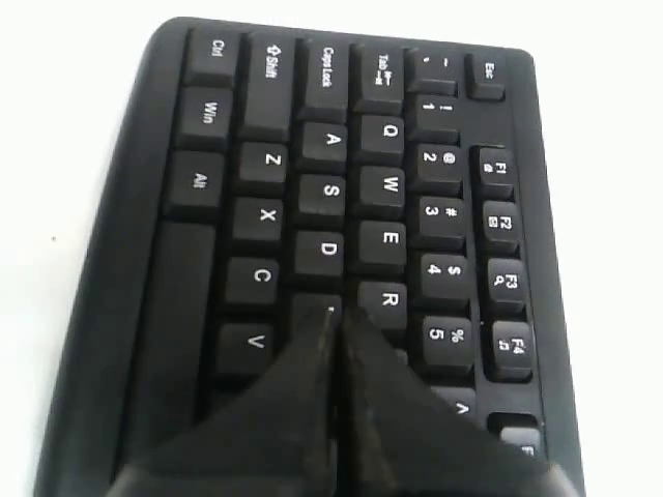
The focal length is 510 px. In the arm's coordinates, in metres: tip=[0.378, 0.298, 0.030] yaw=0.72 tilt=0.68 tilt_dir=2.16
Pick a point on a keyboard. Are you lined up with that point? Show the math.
Keyboard: pixel (300, 170)
Going straight down, the gripper lands at: (326, 374)
Gap right in the picture: about -0.009 m
Gap up in the picture: about 0.062 m
Picture right, in the arm's axes = (cos(yaw), sin(yaw)) = (cos(0.72), sin(0.72)) = (0.752, 0.659)
Picture up, in the arm's axes = (-sin(yaw), cos(yaw)) = (-0.659, 0.752)
Move = gap right * picture right + gap up * picture up = -0.009 * (0.752, 0.659) + 0.062 * (-0.659, 0.752) = (-0.048, 0.041) m
Goal = tip + move = (0.378, 0.298) + (-0.048, 0.041) = (0.330, 0.339) m
Length of the move = sqrt((-0.048)^2 + 0.041^2) = 0.063 m
Lined up (within 0.02 m)? 0.063 >= 0.02, so no
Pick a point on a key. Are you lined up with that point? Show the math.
Key: pixel (205, 108)
Going straight down, the gripper lands at: (326, 374)
Gap right in the picture: about -0.040 m
Gap up in the picture: about 0.082 m
Picture right, in the arm's axes = (cos(yaw), sin(yaw)) = (cos(0.72), sin(0.72)) = (0.752, 0.659)
Picture up, in the arm's axes = (-sin(yaw), cos(yaw)) = (-0.659, 0.752)
Move = gap right * picture right + gap up * picture up = -0.040 * (0.752, 0.659) + 0.082 * (-0.659, 0.752) = (-0.084, 0.035) m
Goal = tip + move = (0.378, 0.298) + (-0.084, 0.035) = (0.294, 0.333) m
Length of the move = sqrt((-0.084)^2 + 0.035^2) = 0.091 m
Lined up (within 0.02 m)? 0.091 >= 0.02, so no
